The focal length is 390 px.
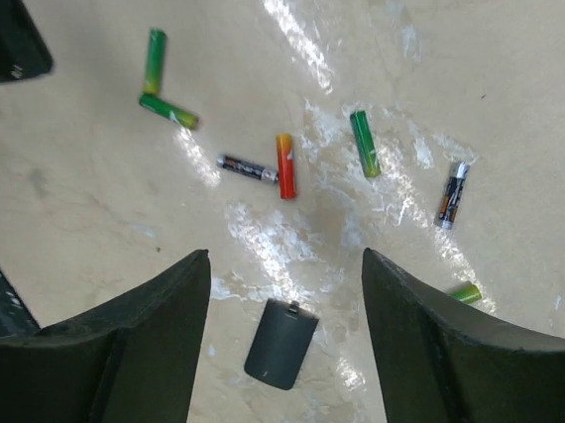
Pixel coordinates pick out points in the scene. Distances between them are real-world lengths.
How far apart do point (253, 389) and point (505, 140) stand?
0.793ft

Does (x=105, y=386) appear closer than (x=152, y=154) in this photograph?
Yes

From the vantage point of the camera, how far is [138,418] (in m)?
0.080

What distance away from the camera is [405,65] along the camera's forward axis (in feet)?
0.820

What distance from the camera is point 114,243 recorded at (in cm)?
29.1

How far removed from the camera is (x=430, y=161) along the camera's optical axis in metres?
0.252

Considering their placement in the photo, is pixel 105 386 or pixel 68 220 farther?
pixel 68 220

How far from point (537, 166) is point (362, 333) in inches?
6.16

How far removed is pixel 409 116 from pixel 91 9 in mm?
238

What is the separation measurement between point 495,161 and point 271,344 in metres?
0.191

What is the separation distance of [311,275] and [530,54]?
0.651 feet

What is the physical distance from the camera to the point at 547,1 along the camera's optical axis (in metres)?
0.234

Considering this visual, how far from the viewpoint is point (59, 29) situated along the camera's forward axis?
285 millimetres

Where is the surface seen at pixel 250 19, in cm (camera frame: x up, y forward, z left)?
(13.0, 26.3, 2.2)

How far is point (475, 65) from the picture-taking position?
0.243 m

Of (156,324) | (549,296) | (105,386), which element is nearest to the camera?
(105,386)

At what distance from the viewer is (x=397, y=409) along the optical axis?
0.330 feet

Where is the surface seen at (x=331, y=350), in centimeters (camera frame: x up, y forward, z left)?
(-9.7, 27.1, -3.4)

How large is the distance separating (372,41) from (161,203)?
183 mm

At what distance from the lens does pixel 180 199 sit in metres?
0.280

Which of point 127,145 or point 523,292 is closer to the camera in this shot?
point 523,292

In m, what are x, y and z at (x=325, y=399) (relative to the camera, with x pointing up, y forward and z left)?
(-0.133, 0.274, -0.031)

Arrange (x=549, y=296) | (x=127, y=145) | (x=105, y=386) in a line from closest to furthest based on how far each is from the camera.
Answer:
(x=105, y=386)
(x=549, y=296)
(x=127, y=145)
